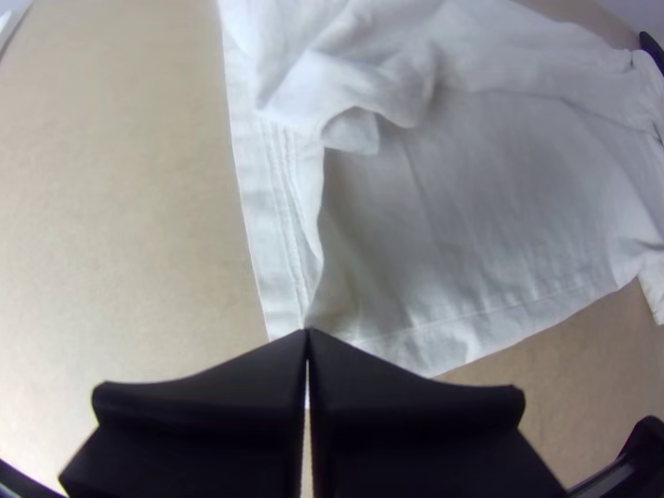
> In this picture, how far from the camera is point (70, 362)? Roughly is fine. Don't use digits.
eleven centimetres
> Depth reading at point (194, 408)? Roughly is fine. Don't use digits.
four centimetres
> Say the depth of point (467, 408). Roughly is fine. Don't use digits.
four centimetres
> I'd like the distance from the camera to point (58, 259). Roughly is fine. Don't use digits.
twelve centimetres
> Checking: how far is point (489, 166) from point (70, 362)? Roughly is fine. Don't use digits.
twenty-five centimetres
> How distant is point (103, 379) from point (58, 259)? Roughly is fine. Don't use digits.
seven centimetres
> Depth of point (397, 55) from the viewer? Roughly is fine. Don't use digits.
sixteen centimetres
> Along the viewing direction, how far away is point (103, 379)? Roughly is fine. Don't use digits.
twelve centimetres
